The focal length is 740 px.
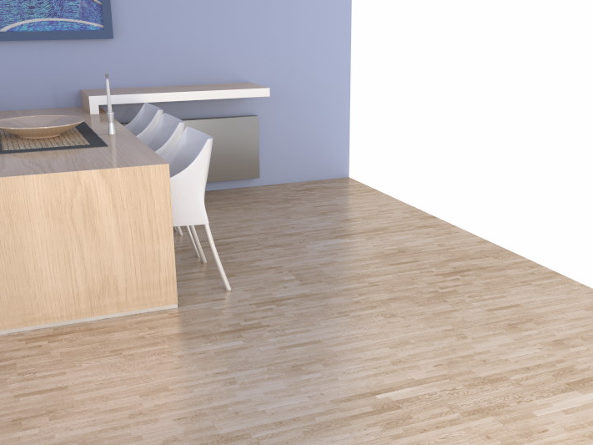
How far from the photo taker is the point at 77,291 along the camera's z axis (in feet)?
11.3

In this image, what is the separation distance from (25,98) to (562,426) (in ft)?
14.1

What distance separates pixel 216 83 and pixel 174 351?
3.12 m

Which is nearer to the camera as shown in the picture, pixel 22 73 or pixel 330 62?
pixel 22 73

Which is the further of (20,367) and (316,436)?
(20,367)

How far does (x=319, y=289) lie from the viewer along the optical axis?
3.87 meters

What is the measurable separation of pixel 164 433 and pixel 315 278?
164 cm

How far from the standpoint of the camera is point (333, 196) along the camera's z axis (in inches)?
228

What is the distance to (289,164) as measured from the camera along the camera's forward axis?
245 inches

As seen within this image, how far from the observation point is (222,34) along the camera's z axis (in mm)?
5742

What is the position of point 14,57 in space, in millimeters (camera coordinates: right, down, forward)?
(-1967, -1150, 5241)

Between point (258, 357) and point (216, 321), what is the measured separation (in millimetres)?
439

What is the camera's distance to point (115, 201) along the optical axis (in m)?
3.39

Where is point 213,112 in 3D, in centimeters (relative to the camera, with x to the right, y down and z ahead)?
(-65, -86, 587)

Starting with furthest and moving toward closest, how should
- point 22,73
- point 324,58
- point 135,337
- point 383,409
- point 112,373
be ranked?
1. point 324,58
2. point 22,73
3. point 135,337
4. point 112,373
5. point 383,409

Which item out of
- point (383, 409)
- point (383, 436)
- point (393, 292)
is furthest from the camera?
point (393, 292)

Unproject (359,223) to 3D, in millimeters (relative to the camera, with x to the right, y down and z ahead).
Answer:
(434, 7, 5063)

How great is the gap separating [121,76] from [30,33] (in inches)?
26.9

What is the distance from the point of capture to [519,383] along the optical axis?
2.86 meters

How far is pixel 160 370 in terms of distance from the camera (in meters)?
3.00

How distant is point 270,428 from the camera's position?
2565 mm

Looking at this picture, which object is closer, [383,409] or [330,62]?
[383,409]

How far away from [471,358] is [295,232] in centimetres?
200
